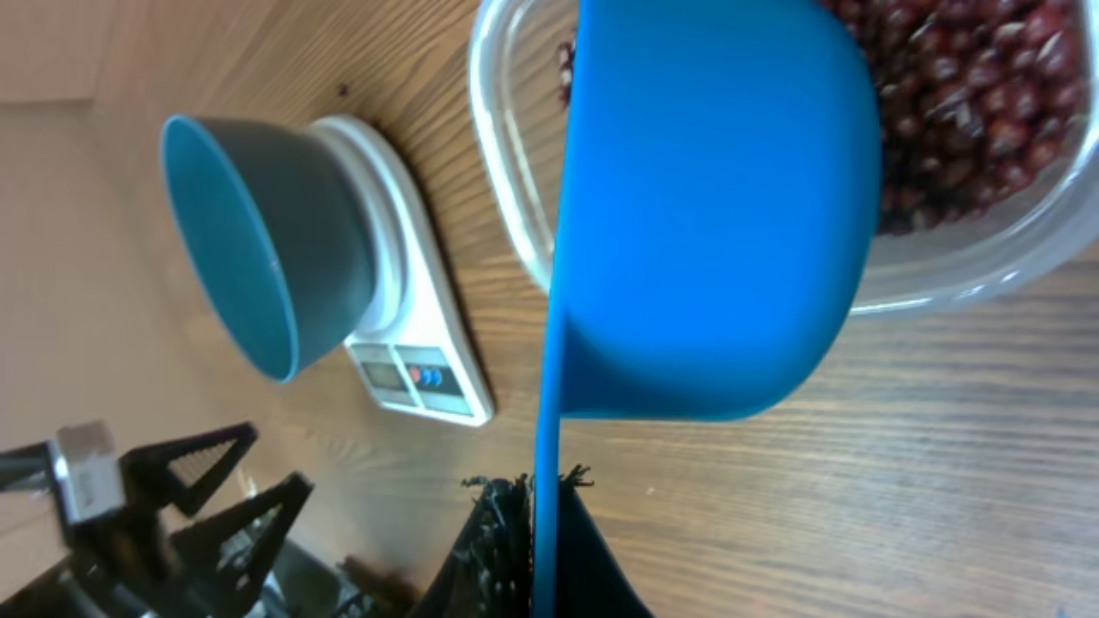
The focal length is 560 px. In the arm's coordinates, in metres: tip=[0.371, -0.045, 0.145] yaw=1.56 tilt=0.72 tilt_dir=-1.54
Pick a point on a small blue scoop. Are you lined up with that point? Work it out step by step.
Small blue scoop: pixel (730, 266)
Spot straight below the gripper: (831, 263)
Gap right in the picture ≈ 0.009 m, ignoring height (the point only appears left of the landing spot because of the viewpoint)
Gap up in the picture ≈ 0.035 m
Picture right, in the arm's axes = (cos(yaw), sin(yaw)) = (cos(1.56), sin(1.56)) = (0.011, 1.000)
Picture up, in the arm's axes = (-sin(yaw), cos(yaw)) = (-1.000, 0.011)
Move = gap right * picture right + gap up * picture up = 0.009 * (0.011, 1.000) + 0.035 * (-1.000, 0.011) = (-0.035, 0.009) m
New position = tip + move = (0.371, -0.045) + (-0.035, 0.009) = (0.336, -0.036) m
Length of the move = sqrt((-0.035)^2 + 0.009^2) = 0.036 m
Lined up (within 0.02 m)? 0.036 >= 0.02, so no
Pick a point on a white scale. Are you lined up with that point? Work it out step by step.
White scale: pixel (409, 349)
Spot straight below the gripper: (831, 263)
Gap right in the picture ≈ -0.247 m
Gap up in the picture ≈ -0.126 m
Picture right, in the arm's axes = (cos(yaw), sin(yaw)) = (cos(1.56), sin(1.56)) = (0.011, 1.000)
Picture up, in the arm's axes = (-sin(yaw), cos(yaw)) = (-1.000, 0.011)
Move = gap right * picture right + gap up * picture up = -0.247 * (0.011, 1.000) + (-0.126) * (-1.000, 0.011) = (0.123, -0.248) m
New position = tip + move = (0.371, -0.045) + (0.123, -0.248) = (0.494, -0.293) m
Length of the move = sqrt(0.123^2 + (-0.248)^2) = 0.277 m
Lined up (within 0.02 m)? 0.277 >= 0.02, so no
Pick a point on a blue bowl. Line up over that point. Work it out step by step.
Blue bowl: pixel (265, 206)
Spot straight below the gripper: (831, 263)
Gap right in the picture ≈ -0.236 m
Gap up in the picture ≈ -0.005 m, ignoring height (the point only appears above the landing spot because of the viewpoint)
Picture right, in the arm's axes = (cos(yaw), sin(yaw)) = (cos(1.56), sin(1.56)) = (0.011, 1.000)
Picture up, in the arm's axes = (-sin(yaw), cos(yaw)) = (-1.000, 0.011)
Move = gap right * picture right + gap up * picture up = -0.236 * (0.011, 1.000) + (-0.005) * (-1.000, 0.011) = (0.002, -0.236) m
New position = tip + move = (0.371, -0.045) + (0.002, -0.236) = (0.373, -0.281) m
Length of the move = sqrt(0.002^2 + (-0.236)^2) = 0.236 m
Lined up before moving (within 0.02 m)? 0.236 >= 0.02, so no
